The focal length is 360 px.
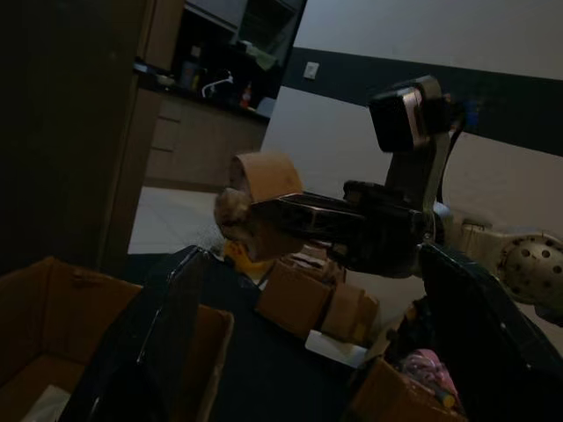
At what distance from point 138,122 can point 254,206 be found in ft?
1.86

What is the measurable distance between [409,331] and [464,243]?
0.87 meters

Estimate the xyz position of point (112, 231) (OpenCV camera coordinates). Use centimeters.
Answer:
(-35.5, 4.8, 73.1)

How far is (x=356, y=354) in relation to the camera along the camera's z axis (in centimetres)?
113.6

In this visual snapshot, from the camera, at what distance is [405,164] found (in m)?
0.25

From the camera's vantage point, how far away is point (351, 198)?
0.25 meters

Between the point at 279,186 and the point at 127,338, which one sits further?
the point at 279,186

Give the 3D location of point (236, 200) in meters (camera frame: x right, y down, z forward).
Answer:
(-0.032, -0.005, 0.232)

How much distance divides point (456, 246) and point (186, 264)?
24.7 centimetres

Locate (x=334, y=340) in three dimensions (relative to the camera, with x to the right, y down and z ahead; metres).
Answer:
(0.163, 0.436, 1.173)

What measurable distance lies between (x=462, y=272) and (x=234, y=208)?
165mm

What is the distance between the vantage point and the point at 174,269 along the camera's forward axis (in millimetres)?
87

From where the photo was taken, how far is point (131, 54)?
25.62 inches

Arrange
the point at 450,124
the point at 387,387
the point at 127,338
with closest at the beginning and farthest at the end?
the point at 127,338 < the point at 450,124 < the point at 387,387

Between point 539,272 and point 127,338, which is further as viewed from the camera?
point 539,272

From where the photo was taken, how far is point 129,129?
691 mm

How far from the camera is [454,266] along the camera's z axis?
0.09 metres

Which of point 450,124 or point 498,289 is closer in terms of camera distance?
point 498,289

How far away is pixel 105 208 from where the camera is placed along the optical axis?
0.71 m

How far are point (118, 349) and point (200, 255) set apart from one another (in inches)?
1.39

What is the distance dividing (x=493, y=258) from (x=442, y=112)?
0.407 feet

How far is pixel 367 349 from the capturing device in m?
1.17

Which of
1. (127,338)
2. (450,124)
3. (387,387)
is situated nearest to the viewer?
(127,338)
